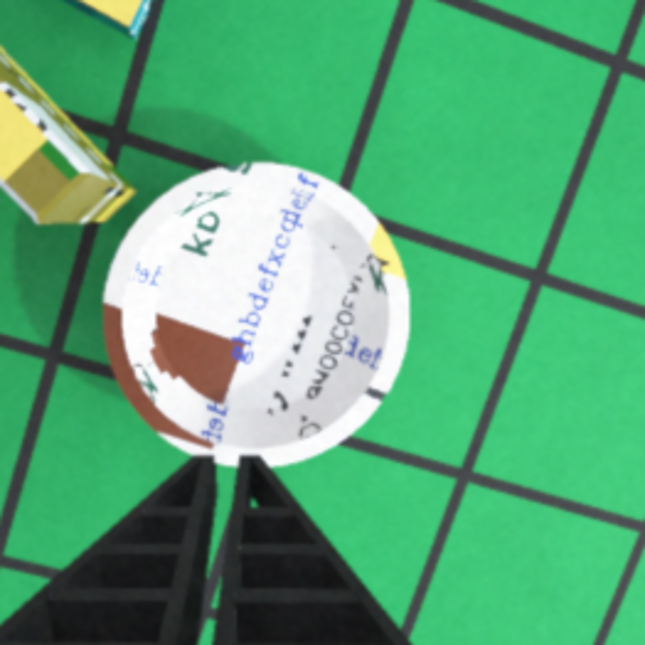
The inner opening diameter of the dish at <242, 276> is 5.3 cm.
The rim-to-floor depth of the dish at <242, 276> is 1.0 cm.
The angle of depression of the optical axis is 77 deg.
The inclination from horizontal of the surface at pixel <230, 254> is 0 deg.
